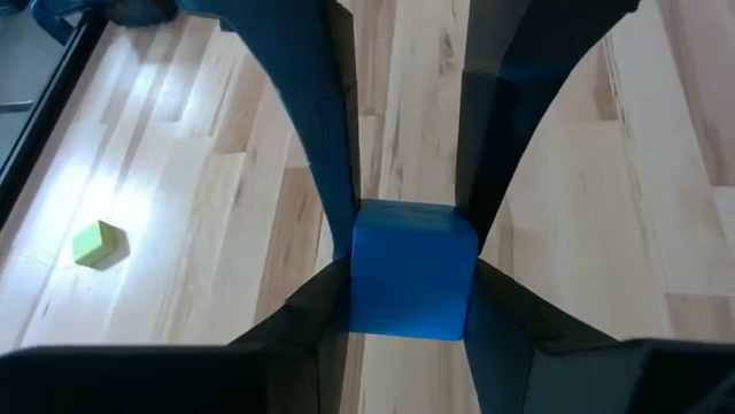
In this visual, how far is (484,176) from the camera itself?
99 mm

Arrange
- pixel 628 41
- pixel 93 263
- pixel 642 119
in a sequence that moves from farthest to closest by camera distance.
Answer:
pixel 93 263, pixel 628 41, pixel 642 119

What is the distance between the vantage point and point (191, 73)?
450mm

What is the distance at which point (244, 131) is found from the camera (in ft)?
1.258

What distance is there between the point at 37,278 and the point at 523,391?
0.470 metres

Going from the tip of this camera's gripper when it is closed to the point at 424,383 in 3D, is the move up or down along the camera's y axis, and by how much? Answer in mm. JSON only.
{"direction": "down", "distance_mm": 93}

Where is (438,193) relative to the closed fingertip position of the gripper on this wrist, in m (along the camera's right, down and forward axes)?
(0.044, -0.032, 0.186)

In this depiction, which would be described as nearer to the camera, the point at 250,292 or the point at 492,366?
the point at 492,366

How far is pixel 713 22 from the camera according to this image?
29.8cm

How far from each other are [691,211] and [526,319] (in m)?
0.252

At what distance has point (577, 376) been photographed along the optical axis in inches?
2.04

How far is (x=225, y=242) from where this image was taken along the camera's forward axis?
32.9cm

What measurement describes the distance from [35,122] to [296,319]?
1.868ft

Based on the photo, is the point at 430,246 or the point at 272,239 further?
the point at 272,239

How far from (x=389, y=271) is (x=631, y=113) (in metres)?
0.288

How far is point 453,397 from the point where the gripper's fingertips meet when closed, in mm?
162

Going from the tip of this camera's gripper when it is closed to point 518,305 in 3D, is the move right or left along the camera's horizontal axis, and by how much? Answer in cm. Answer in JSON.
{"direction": "right", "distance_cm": 2.0}

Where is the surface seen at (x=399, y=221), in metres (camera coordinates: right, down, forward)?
(0.007, 0.003, 0.094)

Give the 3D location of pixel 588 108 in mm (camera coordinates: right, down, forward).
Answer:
(174, -81, 293)

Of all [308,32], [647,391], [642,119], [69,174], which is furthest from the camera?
[69,174]

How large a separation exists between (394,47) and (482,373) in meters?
0.360

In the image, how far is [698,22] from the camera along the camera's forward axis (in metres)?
0.301

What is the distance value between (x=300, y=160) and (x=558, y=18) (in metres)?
0.293

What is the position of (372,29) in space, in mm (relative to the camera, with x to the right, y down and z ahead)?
(3, -196, 401)

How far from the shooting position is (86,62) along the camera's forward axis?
0.521m

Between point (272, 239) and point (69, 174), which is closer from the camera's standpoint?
point (272, 239)

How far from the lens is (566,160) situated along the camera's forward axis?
0.279m
